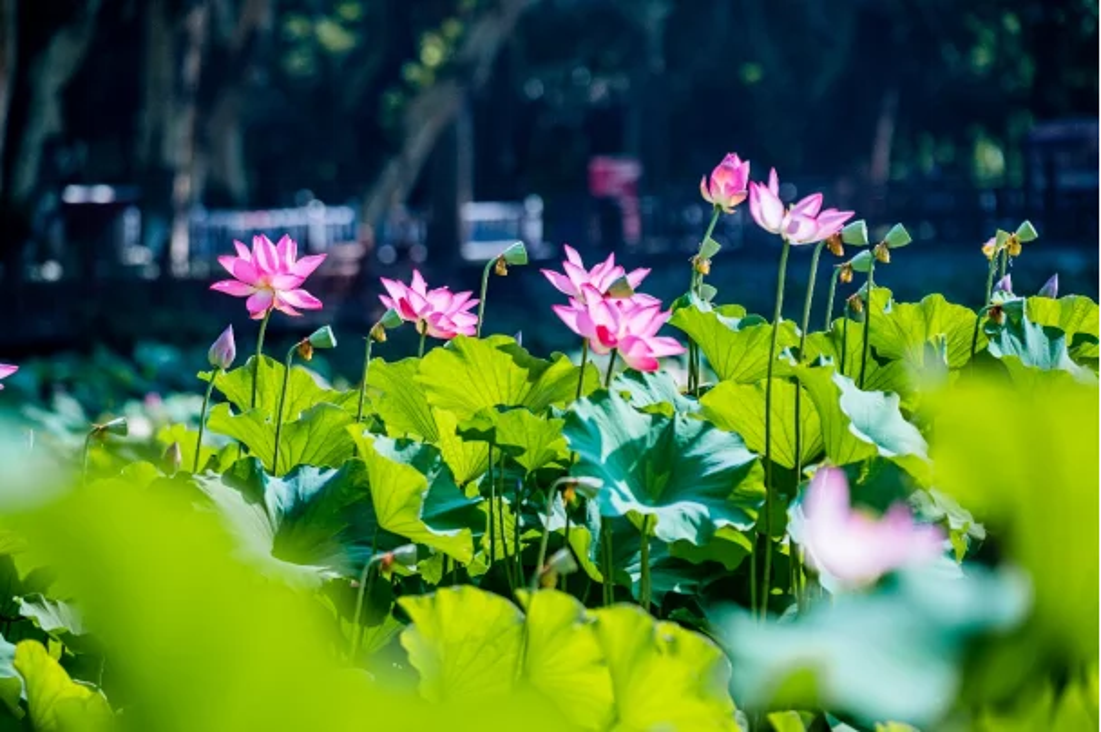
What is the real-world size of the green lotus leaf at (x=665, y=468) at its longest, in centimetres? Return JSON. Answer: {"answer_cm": 40.5}
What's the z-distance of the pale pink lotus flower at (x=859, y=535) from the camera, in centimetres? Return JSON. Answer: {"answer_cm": 334.5}
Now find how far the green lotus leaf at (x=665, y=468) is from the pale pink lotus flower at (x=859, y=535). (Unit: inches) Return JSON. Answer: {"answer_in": 64.9}
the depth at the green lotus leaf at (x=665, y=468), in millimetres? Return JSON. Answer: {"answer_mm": 4983}
